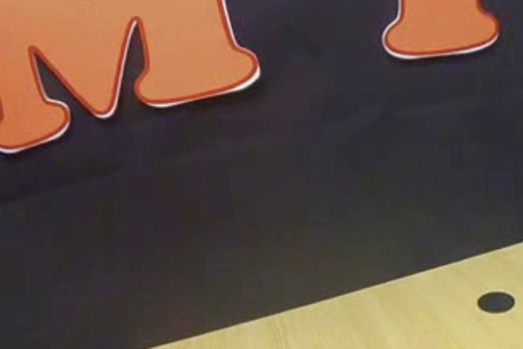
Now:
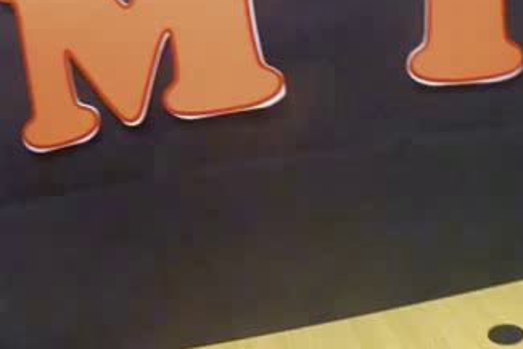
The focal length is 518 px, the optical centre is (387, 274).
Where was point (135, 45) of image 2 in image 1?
[103, 36]
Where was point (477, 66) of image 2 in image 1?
[452, 38]
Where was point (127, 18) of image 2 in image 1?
[93, 9]
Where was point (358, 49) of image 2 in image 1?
[331, 26]
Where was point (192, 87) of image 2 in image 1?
[163, 75]
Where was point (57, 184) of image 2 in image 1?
[30, 184]
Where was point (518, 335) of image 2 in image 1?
[508, 302]
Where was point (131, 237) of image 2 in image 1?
[110, 231]
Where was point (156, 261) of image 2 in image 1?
[138, 254]
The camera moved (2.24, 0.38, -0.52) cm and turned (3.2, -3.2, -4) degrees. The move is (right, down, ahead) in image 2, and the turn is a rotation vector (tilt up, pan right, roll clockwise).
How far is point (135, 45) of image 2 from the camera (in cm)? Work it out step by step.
In image 1: (103, 36)
Lens distortion: too large to triangulate
Depth ≈ 54.6 cm
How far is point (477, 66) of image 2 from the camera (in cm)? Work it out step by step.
In image 1: (452, 38)
Lens distortion: too large to triangulate
Depth ≈ 65.6 cm
